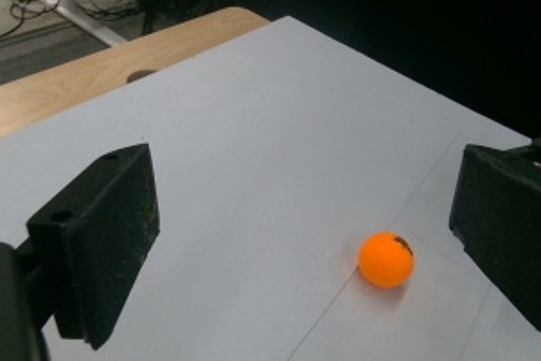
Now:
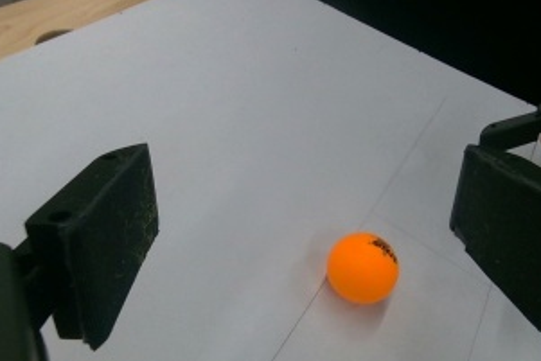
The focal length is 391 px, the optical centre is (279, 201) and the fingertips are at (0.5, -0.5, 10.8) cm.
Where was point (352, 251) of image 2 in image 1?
[378, 245]
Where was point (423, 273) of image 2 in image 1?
[435, 270]
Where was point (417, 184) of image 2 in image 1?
[432, 201]
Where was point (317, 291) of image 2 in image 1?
[349, 277]
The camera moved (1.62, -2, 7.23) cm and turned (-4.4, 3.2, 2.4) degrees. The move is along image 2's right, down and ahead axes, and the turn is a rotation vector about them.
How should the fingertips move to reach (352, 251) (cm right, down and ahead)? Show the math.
Match in image 1: (378, 245)
Lens distortion: small
Corrected for the turn = (378, 245) rotated by (4.4, -3.2, -2.4) degrees = (356, 211)
Shift in y = 211 − 251 = -40 px
Pixels from centre = 211 − 201 = 10 px
Depth = (focal length × move down − pixels from centre × move ahead) ÷ shift = (391 × (-2) − 10 × 7.23) ÷ (-40) = (-782 − 72.3) ÷ (-40) = -854.3 ÷ (-40) = 21.4 cm
Right of the camera = (x − centre x) × depth ÷ focal length = (352 − 279) × 21.4 ÷ 391 = 4.0 cm
Down from the camera = (y − centre y) × depth ÷ focal length = (251 − 201) × 21.4 ÷ 391 = 2.7 cm
From the fingertips = (right, down, depth) − fingertips = (4.0, 2.7, 21.4) − (0.5, -0.5, 10.8) = (3.5, 3.2, 10.6) cm
Between the fingers? no
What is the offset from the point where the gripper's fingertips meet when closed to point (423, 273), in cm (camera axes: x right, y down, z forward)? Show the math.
Match in image 1: (435, 270)
Lens distortion: small
Corrected for the turn = (435, 270) rotated by (4.4, -3.2, -2.4) degrees = (411, 232)
Shift in y = 232 − 273 = -41 px
Pixels from centre = 232 − 201 = 31 px
Depth = (focal length × move down − pixels from centre × move ahead) ÷ shift = (391 × (-2) − 31 × 7.23) ÷ (-41) = (-782 − 224.13) ÷ (-41) = -1006.13 ÷ (-41) = 24.5 cm
Right of the camera = (x − centre x) × depth ÷ focal length = (423 − 279) × 24.5 ÷ 391 = 9.0 cm
Down from the camera = (y − centre y) × depth ÷ focal length = (273 − 201) × 24.5 ÷ 391 = 4.5 cm
From the fingertips = (right, down, depth) − fingertips = (9.0, 4.5, 24.5) − (0.5, -0.5, 10.8) = (8.5, 5.0, 13.7) cm
Between the fingers? no
